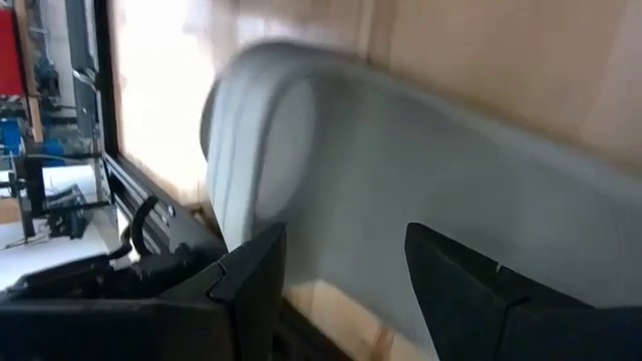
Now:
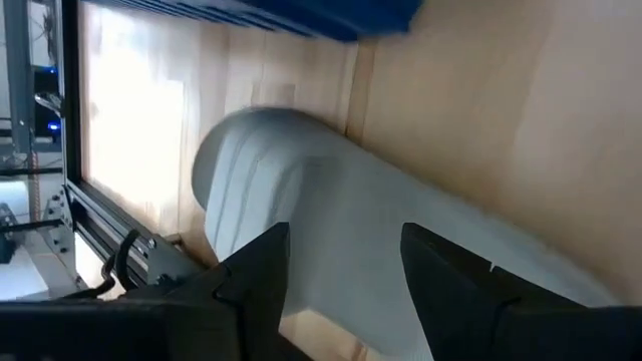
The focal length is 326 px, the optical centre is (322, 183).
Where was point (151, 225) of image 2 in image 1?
[175, 193]
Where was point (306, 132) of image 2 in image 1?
[314, 61]
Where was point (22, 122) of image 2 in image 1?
[85, 110]
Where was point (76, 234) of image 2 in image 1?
[116, 206]
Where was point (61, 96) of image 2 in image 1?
[96, 70]
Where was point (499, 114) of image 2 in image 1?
[587, 1]
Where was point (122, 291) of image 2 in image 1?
[137, 258]
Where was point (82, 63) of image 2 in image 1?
[113, 34]
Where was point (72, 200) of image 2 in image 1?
[110, 172]
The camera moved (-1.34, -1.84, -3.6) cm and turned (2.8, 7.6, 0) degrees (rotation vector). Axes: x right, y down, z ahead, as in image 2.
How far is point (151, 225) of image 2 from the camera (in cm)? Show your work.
Same point in image 1: (175, 193)
Lens distortion: small
Without the rotation = (175, 193) rotated by (-2.8, -7.6, 0) degrees = (119, 210)
Shift in x = 119 - 151 = -32 px
Pixels from centre = 119 - 322 = -203 px
Depth = (focal length · move right - pixels from centre · move ahead) / shift = (326 · (-1.34) - (-203) · (-3.6)) / (-32) = (-436.84 - 730.8) / (-32) = -1167.64 / (-32) = 36.5 cm
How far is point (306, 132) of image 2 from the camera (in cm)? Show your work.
Same point in image 1: (314, 61)
Lens distortion: small
Without the rotation = (314, 61) rotated by (-2.8, -7.6, 0) degrees = (271, 78)
Shift in y = 78 - 132 = -54 px
Pixels from centre = 78 - 183 = -105 px
Depth = (focal length · move down - pixels from centre · move ahead) / shift = (326 · (-1.84) - (-105) · (-3.6)) / (-54) = (-599.84 - 378) / (-54) = -977.84 / (-54) = 18.1 cm
